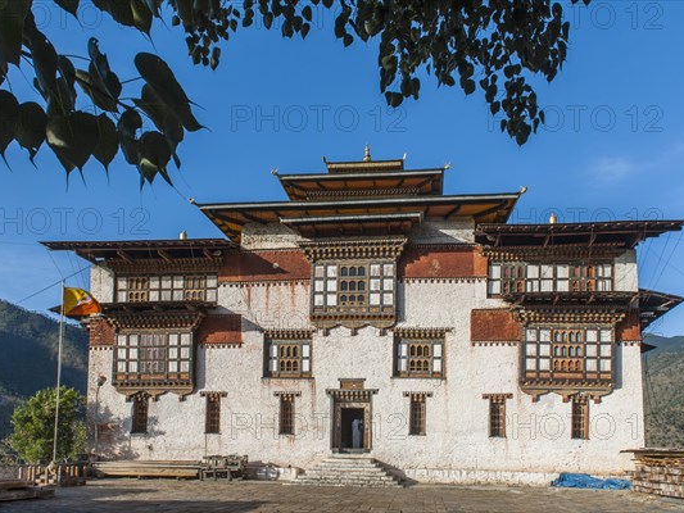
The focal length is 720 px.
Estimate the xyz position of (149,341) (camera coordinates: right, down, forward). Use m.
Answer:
(-6.65, 2.95, 24.94)

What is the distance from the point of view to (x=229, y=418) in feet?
78.9

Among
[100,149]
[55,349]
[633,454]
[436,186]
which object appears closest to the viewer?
[100,149]

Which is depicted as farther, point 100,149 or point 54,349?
point 54,349

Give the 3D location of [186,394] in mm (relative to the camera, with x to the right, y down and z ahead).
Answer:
(-5242, 4661, 24348)

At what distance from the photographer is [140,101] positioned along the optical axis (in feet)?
6.45

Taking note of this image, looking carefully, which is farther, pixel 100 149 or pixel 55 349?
pixel 55 349

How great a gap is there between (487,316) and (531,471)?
498 cm

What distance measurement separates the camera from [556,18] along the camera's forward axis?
5.56 m

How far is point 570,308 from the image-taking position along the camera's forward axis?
73.5 feet

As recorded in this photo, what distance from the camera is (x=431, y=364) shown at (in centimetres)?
2330

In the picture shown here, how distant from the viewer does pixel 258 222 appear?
25128 millimetres

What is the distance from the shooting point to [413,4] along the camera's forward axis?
18.7 feet

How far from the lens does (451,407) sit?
2292cm

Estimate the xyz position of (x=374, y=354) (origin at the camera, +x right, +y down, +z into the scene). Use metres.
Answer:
(1.06, 3.23, 23.59)

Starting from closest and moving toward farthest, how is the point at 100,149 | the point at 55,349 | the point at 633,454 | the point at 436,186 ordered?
the point at 100,149
the point at 633,454
the point at 436,186
the point at 55,349

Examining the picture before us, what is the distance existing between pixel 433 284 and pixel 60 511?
1312 centimetres

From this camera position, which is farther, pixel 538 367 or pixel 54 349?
pixel 54 349

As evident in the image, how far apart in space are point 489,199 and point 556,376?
5.94 metres

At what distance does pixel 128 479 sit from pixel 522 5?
21.7m

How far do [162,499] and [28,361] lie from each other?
61325mm

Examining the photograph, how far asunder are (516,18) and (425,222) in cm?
1881

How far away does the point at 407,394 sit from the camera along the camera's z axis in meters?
23.2
